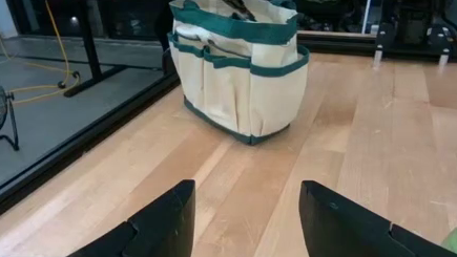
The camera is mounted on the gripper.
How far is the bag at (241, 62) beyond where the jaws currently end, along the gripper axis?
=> 25.6 centimetres
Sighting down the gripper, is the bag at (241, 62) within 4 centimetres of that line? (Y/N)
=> Y
